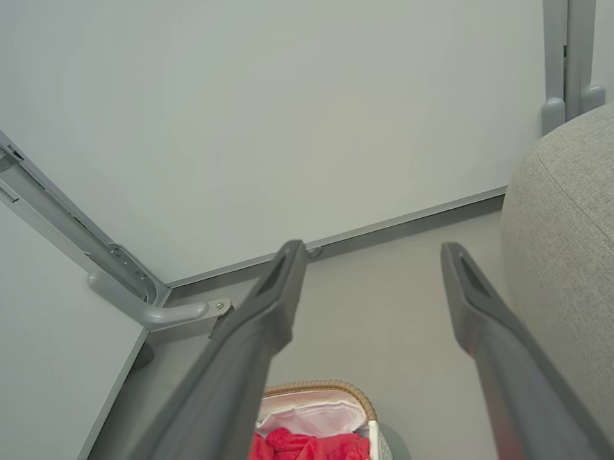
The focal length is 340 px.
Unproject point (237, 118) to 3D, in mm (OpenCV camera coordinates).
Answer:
(-123, -200, 631)

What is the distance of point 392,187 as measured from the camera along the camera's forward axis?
685mm

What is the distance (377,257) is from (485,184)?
28.8 centimetres

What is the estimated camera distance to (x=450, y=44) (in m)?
0.505

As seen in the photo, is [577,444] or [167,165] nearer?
[577,444]

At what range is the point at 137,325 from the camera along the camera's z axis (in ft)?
2.667

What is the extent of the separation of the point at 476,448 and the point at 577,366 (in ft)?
0.873

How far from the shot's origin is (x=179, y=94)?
2.015 ft

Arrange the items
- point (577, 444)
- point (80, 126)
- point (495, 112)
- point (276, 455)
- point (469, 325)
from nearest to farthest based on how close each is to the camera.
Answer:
point (577, 444), point (469, 325), point (276, 455), point (495, 112), point (80, 126)

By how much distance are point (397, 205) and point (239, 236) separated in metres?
0.366

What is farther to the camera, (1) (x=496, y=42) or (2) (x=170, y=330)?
(2) (x=170, y=330)

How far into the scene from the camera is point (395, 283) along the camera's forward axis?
69.9 centimetres

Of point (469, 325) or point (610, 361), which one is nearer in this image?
point (469, 325)

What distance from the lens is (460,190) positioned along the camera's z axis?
670 millimetres

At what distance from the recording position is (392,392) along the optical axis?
541mm

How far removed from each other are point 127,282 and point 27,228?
0.830 ft

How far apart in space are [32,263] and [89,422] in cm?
30.5

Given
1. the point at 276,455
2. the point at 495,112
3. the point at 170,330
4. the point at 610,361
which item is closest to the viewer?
the point at 610,361

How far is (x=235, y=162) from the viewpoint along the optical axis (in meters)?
0.689

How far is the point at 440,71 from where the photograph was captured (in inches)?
20.94

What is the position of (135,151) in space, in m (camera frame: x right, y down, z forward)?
(-0.323, -0.151, 0.697)

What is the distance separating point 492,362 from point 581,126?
1.171 feet

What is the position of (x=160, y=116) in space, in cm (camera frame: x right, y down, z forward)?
(-25.9, -20.4, 64.4)
